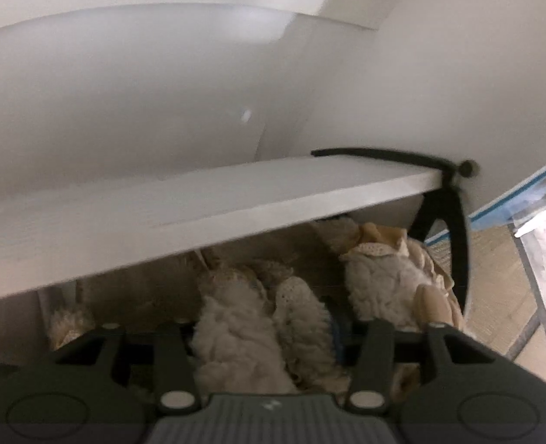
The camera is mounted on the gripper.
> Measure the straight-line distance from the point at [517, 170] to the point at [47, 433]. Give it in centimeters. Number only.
23.8
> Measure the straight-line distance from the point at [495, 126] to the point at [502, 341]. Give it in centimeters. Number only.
71.3
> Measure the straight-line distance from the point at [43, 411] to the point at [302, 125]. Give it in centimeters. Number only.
31.1
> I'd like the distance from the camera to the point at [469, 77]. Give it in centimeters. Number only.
16.6
